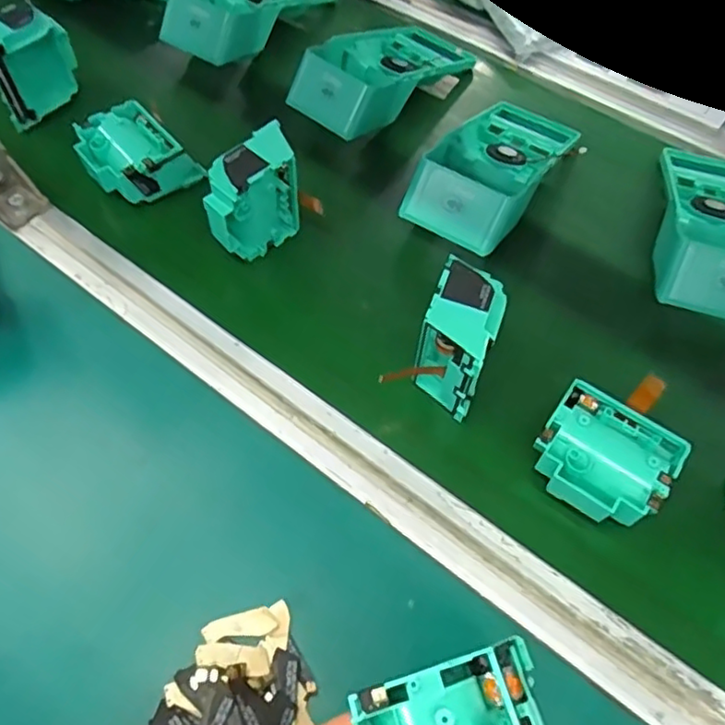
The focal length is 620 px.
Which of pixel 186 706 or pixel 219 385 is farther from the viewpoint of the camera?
pixel 219 385

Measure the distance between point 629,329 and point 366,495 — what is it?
0.225 metres

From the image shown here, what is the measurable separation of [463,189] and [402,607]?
0.286 meters

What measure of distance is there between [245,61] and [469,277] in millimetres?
384

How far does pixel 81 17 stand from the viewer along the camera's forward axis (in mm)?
697

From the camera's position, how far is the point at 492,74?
2.014ft

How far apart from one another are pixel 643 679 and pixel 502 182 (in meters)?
0.359

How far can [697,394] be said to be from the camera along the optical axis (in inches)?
16.47

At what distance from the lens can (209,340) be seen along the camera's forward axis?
430 mm

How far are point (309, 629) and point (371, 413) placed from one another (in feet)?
0.493

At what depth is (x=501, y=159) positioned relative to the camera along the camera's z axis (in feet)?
1.676

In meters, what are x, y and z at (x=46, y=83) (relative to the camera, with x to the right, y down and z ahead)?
(-0.276, -0.244, 0.545)

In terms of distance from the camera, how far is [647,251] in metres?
0.484

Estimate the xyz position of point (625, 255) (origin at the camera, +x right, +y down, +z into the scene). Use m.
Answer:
(0.204, -0.083, 0.484)

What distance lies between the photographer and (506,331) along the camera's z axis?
1.433 feet

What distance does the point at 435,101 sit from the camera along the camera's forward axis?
0.584 m

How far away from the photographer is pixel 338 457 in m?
0.383

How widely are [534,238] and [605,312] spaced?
0.086 metres

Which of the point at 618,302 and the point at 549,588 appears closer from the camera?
the point at 549,588

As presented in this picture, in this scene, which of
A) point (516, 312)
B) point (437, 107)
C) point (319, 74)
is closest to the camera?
point (516, 312)

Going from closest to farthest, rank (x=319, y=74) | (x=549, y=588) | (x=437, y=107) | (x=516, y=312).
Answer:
(x=549, y=588) < (x=516, y=312) < (x=319, y=74) < (x=437, y=107)

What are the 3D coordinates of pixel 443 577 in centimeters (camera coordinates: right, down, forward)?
(4.5, 11.9, 34.4)

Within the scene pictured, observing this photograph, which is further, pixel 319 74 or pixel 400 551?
pixel 319 74
